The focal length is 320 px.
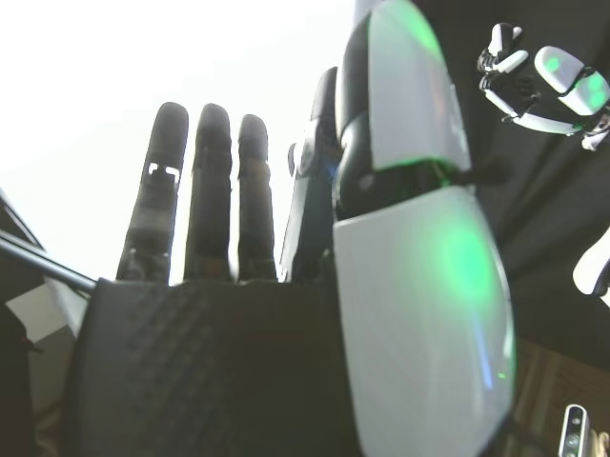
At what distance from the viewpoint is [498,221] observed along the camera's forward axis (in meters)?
0.755
